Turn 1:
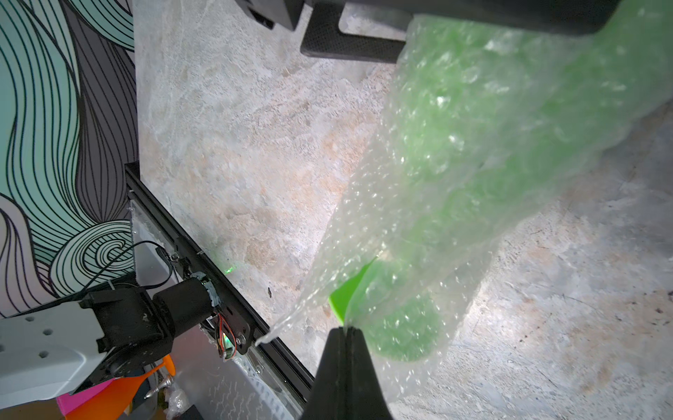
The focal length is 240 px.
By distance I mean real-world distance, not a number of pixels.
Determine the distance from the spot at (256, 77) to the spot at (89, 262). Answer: 61.5 centimeters
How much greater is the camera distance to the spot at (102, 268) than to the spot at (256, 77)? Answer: 32.8 centimeters
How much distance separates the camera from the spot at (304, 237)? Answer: 24.5 centimeters
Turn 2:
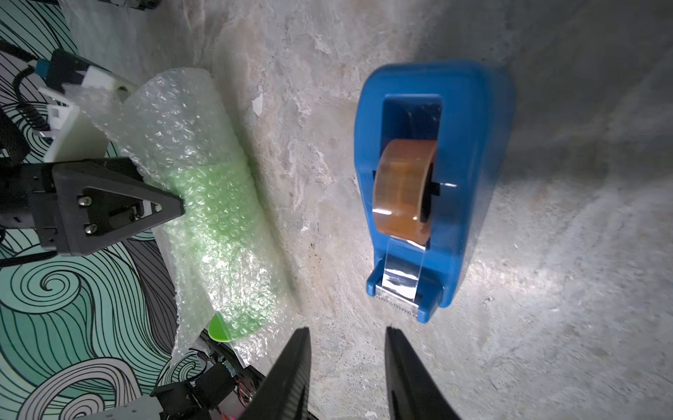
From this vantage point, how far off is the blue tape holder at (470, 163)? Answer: 8.1 centimeters
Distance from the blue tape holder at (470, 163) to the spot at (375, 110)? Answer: 4.1 centimeters
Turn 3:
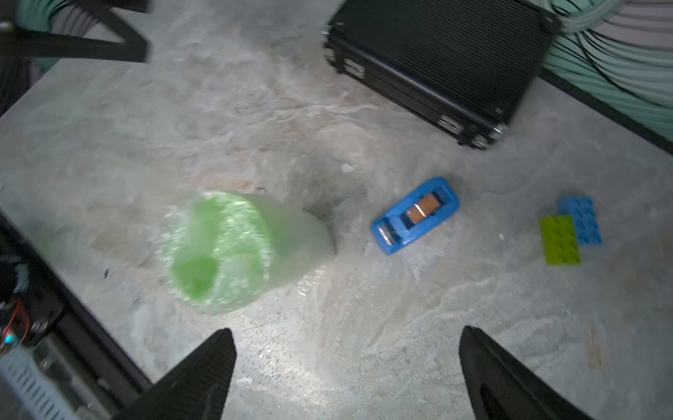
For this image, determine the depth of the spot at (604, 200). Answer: 35.9 centimeters
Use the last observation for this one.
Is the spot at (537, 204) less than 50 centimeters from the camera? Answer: yes
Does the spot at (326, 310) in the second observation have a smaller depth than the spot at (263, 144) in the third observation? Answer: yes
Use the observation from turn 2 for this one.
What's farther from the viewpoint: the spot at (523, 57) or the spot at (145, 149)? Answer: the spot at (145, 149)
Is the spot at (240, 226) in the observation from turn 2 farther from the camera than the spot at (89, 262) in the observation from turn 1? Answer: no
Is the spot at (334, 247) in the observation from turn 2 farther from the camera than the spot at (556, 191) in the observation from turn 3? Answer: no
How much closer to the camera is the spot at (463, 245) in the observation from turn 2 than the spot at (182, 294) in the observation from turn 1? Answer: 24.4 centimeters
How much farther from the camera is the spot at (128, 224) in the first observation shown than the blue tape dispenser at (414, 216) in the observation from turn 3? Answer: 22.5 centimeters
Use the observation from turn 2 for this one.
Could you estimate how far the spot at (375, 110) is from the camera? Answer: 9.6 centimeters
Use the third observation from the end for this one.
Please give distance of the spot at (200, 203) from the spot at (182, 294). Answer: 12.5 centimeters
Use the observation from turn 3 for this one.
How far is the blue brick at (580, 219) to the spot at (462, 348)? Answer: 38.9 centimeters
